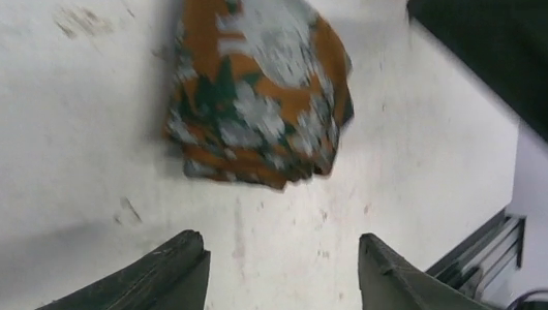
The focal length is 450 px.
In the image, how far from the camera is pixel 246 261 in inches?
10.07

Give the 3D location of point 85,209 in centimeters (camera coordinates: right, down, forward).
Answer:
(-7.7, 2.2, 18.5)

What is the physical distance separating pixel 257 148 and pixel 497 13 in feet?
0.341

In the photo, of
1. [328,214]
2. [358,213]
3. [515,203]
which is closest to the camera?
[328,214]

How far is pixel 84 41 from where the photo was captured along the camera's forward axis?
180mm

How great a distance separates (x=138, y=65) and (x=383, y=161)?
0.225 meters

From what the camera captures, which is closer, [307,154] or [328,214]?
[307,154]

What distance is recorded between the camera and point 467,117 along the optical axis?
0.491 m

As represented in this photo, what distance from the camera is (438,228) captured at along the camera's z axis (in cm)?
46.5

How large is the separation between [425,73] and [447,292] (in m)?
0.346

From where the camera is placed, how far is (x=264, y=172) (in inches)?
8.08

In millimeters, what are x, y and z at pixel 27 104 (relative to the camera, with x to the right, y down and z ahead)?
(-89, -18, 166)

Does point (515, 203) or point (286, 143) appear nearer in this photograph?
point (286, 143)

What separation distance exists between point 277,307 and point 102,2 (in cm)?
19.7

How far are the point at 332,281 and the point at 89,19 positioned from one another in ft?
0.770

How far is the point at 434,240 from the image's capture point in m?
0.459

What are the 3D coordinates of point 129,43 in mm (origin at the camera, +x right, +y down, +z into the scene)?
(-60, -46, 194)

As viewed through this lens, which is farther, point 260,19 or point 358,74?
point 358,74

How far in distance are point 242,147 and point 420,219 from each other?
0.986ft

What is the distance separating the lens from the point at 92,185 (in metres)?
0.186

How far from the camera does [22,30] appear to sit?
16.4cm

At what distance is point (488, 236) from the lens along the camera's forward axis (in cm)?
60.5

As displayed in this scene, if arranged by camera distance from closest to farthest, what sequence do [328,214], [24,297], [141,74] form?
1. [24,297]
2. [141,74]
3. [328,214]
